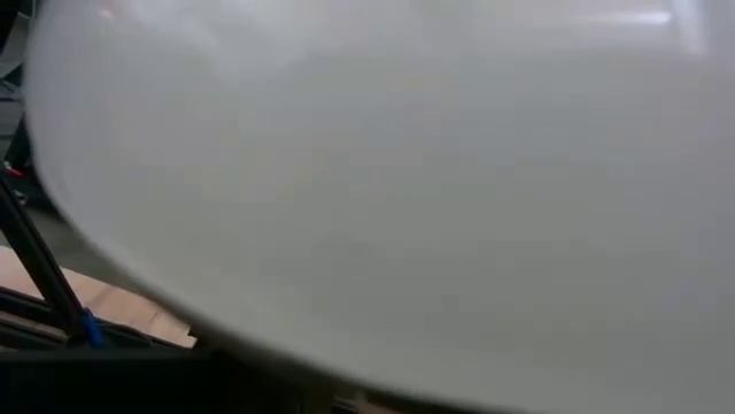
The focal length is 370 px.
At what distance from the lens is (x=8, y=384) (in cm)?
3.4

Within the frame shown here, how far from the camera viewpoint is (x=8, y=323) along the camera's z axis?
450 millimetres

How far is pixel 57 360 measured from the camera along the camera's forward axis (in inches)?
1.35

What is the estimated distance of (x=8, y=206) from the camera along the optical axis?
1.317 ft

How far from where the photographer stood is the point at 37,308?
1.580 feet

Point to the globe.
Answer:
(368, 173)

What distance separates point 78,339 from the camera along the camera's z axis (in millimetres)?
402

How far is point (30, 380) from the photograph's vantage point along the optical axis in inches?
1.35
